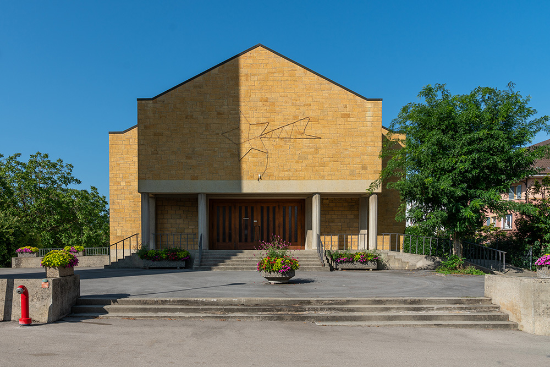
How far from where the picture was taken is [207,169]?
19594 millimetres

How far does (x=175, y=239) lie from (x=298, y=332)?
14.5 m

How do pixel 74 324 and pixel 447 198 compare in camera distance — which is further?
pixel 447 198

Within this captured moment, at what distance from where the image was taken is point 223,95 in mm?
19797

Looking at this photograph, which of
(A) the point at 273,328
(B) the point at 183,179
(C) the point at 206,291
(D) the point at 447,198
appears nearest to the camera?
(A) the point at 273,328

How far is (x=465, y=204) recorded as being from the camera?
15.7 metres

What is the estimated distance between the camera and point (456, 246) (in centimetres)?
1659

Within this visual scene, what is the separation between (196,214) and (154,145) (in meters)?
4.34

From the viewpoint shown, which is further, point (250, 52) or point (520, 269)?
point (250, 52)

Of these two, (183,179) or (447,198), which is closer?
(447,198)

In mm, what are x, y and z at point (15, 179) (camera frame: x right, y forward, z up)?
(-19767, 30953, 335)

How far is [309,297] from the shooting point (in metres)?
9.73

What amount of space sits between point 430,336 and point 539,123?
11052mm

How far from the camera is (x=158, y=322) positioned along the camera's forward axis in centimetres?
852

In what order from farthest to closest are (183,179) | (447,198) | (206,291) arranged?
(183,179), (447,198), (206,291)

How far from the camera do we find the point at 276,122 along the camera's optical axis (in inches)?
779

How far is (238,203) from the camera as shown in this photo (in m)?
22.0

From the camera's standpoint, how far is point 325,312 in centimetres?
916

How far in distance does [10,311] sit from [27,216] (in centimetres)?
2570

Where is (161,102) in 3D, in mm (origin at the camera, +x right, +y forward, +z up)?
(-5484, 19703, 3950)

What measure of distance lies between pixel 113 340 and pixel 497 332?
24.8 ft

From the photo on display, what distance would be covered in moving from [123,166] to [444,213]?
16.5 metres

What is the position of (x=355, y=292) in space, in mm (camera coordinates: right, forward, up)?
(2131, 10812, -2914)
